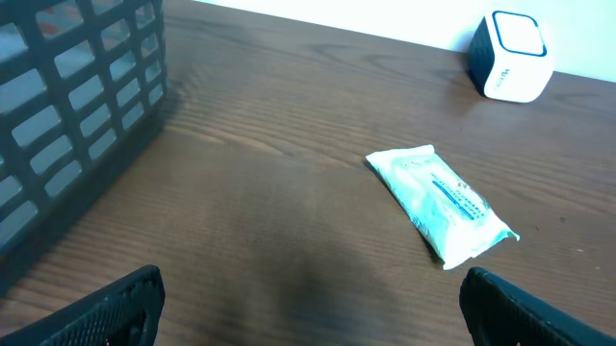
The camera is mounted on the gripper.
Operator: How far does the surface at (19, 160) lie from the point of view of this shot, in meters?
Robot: Around 0.163 meters.
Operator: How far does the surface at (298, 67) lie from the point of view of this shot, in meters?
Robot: Around 0.439 meters.
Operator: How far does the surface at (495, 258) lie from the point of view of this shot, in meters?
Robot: Around 0.268 meters.
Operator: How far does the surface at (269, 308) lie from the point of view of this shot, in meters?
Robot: Around 0.213 meters.
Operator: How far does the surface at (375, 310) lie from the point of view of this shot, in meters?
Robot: Around 0.222 meters.
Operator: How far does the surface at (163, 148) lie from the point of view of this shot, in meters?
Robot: Around 0.300 meters.
